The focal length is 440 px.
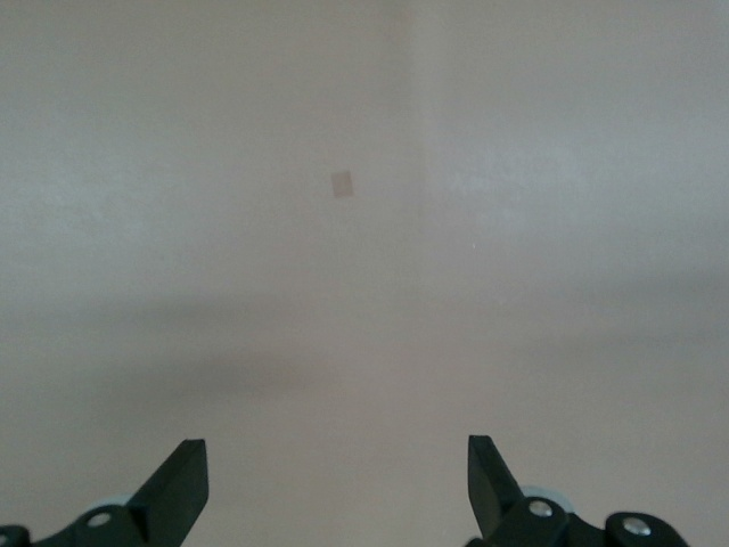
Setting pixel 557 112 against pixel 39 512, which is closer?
pixel 557 112

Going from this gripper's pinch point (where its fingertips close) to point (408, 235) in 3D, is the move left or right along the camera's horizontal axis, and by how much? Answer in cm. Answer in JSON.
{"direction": "right", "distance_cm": 6.0}

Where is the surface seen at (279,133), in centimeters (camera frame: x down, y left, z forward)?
(-17.1, 10.5, 52.3)

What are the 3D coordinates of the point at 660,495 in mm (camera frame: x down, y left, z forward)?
(292, -393, 590)

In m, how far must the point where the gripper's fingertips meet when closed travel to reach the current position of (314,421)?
0.420

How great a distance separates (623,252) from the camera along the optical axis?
1.806 feet

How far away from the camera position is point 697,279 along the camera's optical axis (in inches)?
21.93

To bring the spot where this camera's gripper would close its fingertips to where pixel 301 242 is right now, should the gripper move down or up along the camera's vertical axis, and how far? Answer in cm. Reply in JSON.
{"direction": "up", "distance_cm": 10.6}

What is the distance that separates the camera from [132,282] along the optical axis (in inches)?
21.11

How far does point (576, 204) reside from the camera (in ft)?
1.779

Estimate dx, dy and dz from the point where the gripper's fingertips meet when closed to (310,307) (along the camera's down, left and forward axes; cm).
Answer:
(-2.7, 6.1, 38.2)

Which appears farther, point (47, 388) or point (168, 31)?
point (47, 388)

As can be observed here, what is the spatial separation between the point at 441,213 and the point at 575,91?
8.55 inches

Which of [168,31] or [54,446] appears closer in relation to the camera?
[168,31]

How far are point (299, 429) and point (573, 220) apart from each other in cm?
43.3

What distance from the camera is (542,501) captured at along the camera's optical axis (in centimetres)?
10.4

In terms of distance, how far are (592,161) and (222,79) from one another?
1.492 feet

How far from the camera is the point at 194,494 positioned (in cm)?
13.9

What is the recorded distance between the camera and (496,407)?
568 mm

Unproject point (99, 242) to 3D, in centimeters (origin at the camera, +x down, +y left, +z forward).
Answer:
(-4.4, 32.4, 53.0)

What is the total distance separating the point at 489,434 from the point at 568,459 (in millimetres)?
110

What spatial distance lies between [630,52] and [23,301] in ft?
2.603

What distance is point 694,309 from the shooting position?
0.561 metres

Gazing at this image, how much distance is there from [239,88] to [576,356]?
1.741ft

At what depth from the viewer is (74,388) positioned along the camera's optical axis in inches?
21.57
